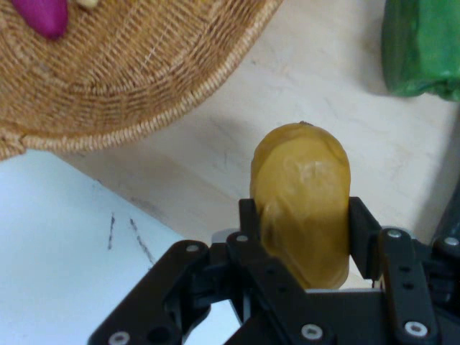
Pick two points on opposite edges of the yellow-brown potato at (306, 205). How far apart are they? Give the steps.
Actual span ≈ 3.9 cm
Opposite edges: (256, 204), (347, 206)
Apparent span = √((347 − 256)² + (206 − 204)²) = 91 px
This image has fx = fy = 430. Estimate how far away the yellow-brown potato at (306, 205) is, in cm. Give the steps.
Distance = focal length × actual span ÷ apparent span = 430 × 3.9 ÷ 91 = 18.4 cm
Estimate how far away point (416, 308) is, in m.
0.101
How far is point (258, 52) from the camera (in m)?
0.325
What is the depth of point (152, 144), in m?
0.330
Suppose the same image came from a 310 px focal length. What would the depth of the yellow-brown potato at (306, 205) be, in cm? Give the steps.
Distance = focal length × actual span ÷ apparent span = 310 × 3.9 ÷ 91 = 13.3 cm
